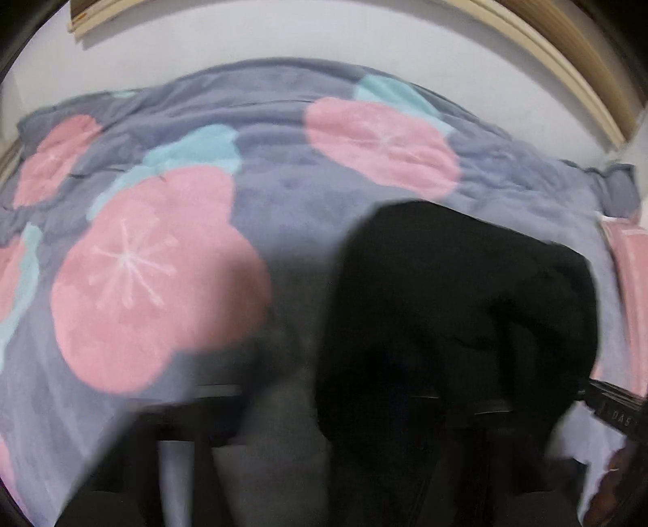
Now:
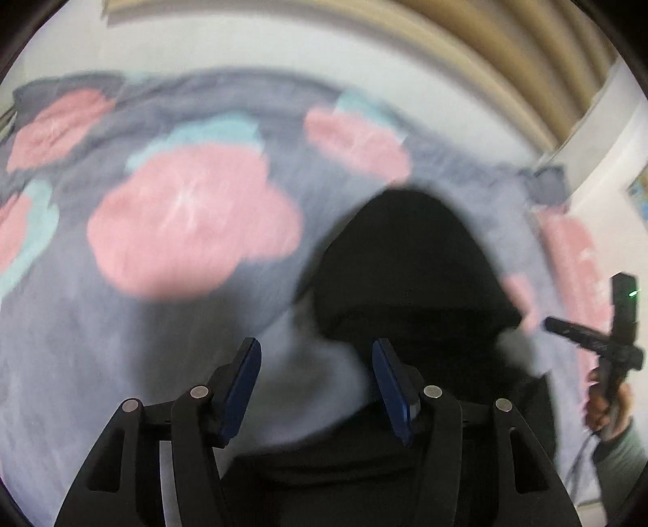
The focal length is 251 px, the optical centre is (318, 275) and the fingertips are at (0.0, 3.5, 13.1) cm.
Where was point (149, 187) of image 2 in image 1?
[99, 244]
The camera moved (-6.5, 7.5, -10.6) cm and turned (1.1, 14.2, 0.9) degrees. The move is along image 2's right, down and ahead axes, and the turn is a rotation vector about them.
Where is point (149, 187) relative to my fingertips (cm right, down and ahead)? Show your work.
Match in image 1: (99, 244)
Lens distortion: too large to triangulate
Estimated depth: about 22.5 cm
Right of the camera: about -19.3 cm
Down from the camera: about -10.0 cm
From the fingertips = (right, down, depth) - fingertips = (-19.3, -10.0, 22.5) - (0.0, 3.5, 13.1) = (-19.3, -13.5, 9.4) cm
If I closed now, would that point be between the fingertips? no
